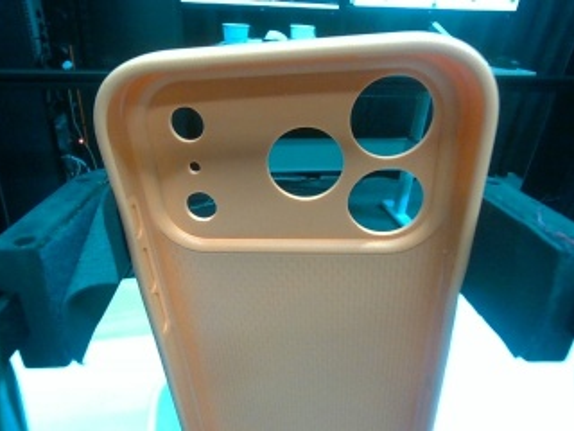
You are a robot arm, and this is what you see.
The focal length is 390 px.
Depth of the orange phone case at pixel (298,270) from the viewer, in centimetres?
9.0 cm

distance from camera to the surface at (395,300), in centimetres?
9.2 cm

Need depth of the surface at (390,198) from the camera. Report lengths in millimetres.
2172 mm

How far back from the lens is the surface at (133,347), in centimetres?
28.5 cm

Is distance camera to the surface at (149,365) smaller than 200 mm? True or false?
False

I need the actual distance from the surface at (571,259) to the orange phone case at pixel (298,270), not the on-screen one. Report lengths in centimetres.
5.1 cm

